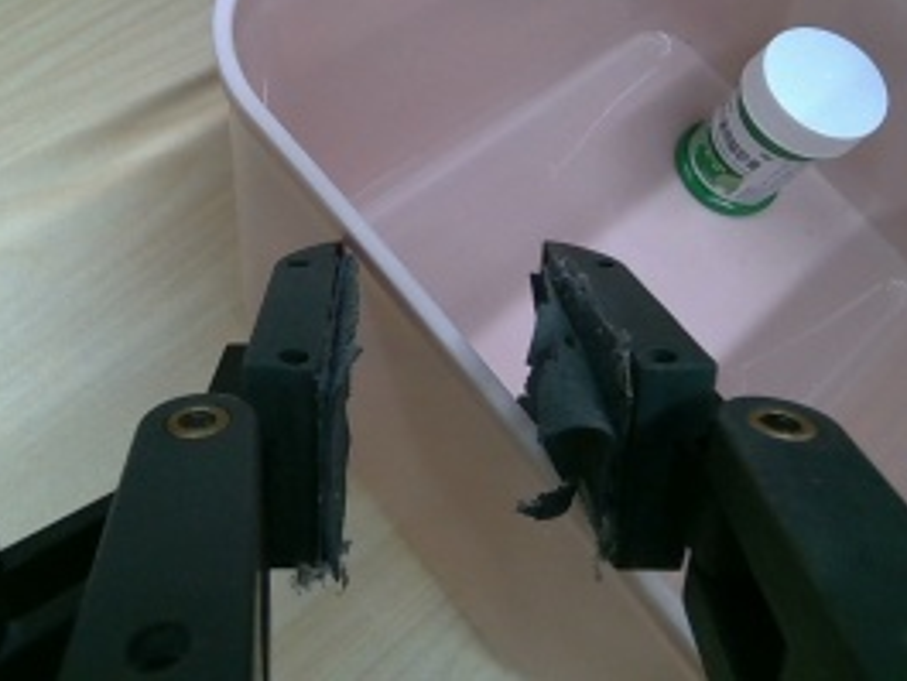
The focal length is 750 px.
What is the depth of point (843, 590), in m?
0.05
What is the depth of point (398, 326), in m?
0.09
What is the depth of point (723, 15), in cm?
27.1
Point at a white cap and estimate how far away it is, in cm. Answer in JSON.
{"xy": [816, 94], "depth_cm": 21.8}
